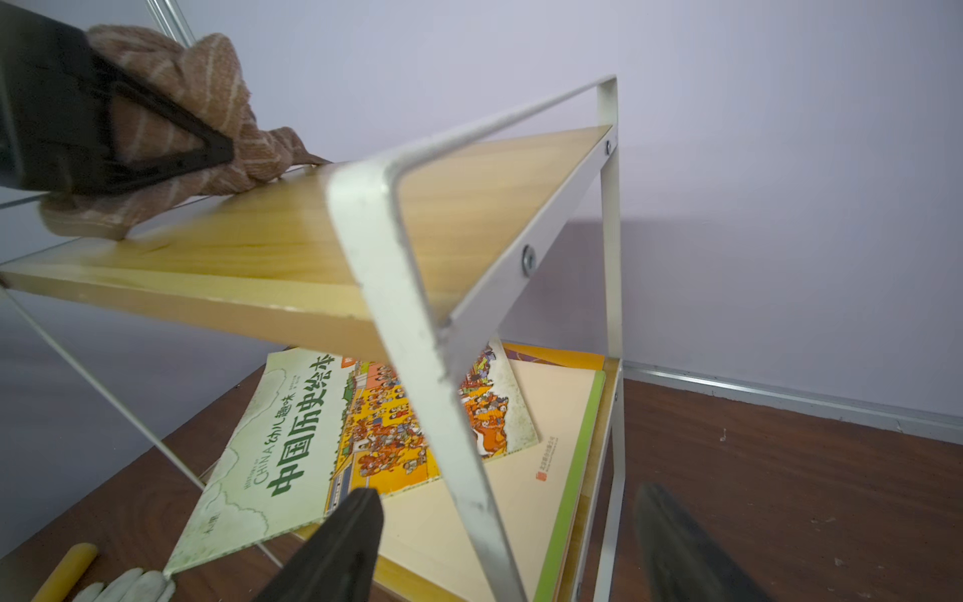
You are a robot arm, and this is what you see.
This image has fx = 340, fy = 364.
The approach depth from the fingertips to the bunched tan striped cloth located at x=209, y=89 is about 0.170 meters.
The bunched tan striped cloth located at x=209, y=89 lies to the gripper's left.
